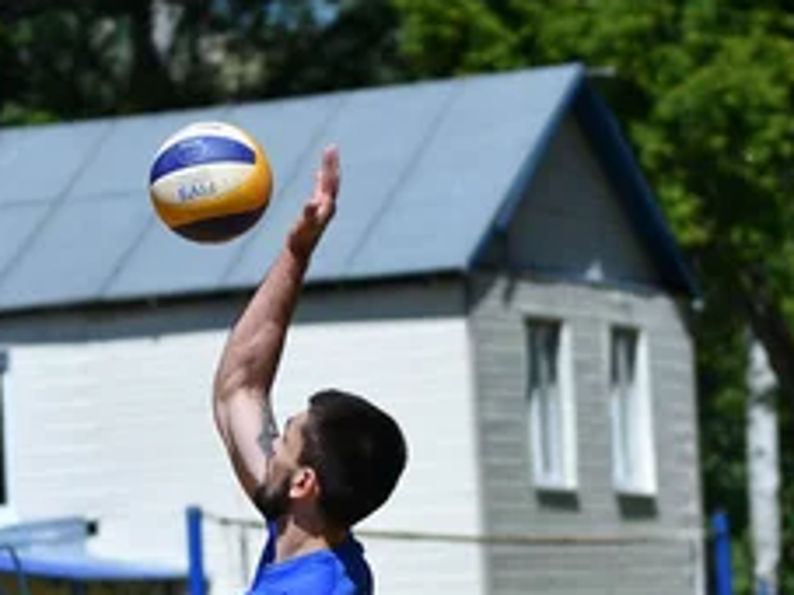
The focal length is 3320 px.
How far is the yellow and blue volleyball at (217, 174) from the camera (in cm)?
783.2
